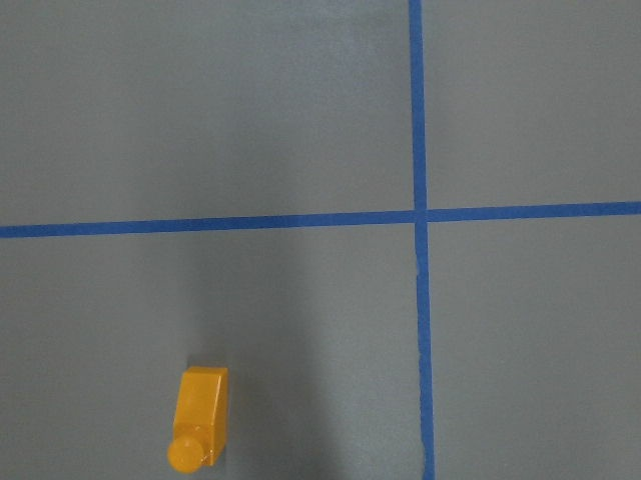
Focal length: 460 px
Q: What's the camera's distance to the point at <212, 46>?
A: Estimated at 37.0 centimetres.
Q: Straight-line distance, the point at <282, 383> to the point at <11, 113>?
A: Around 31.4 centimetres, point to point.
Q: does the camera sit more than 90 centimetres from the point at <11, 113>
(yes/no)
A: no
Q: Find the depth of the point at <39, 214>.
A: About 38.0 centimetres from the camera.
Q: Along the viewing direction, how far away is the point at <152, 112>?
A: About 37.4 centimetres from the camera.
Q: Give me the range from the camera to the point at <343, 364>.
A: Approximately 37.0 centimetres.
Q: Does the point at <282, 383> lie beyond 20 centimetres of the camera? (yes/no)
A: yes
